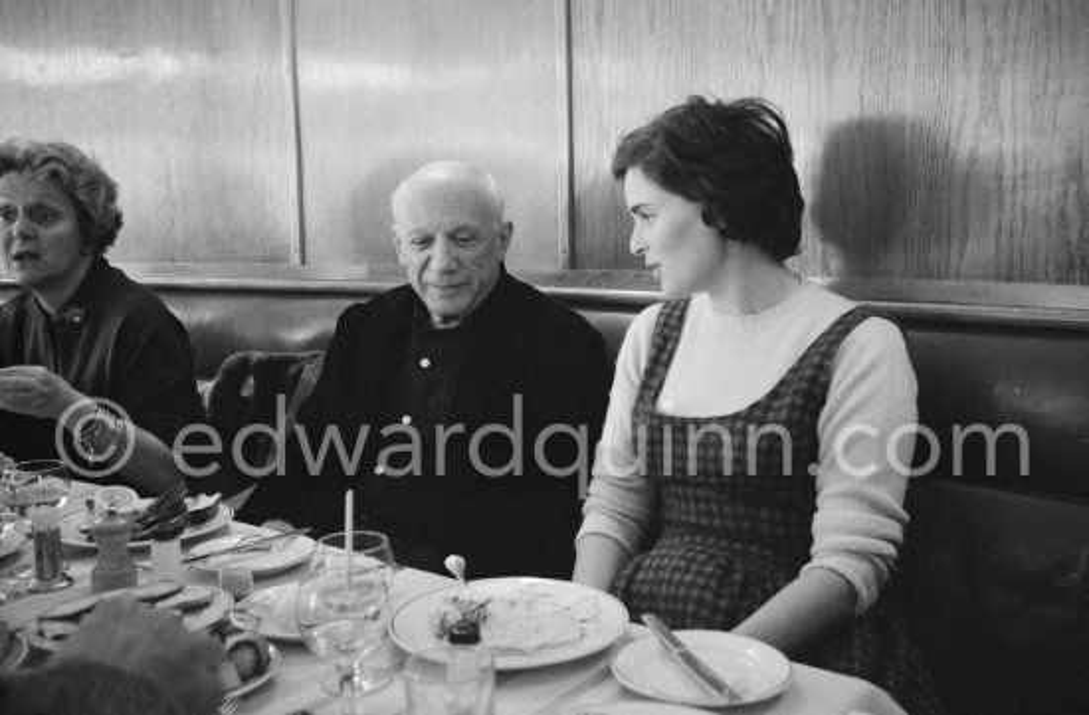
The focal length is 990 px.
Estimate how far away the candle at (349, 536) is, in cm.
111.6
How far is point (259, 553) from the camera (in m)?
1.531
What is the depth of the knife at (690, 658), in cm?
106.5
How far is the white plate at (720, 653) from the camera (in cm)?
108.4
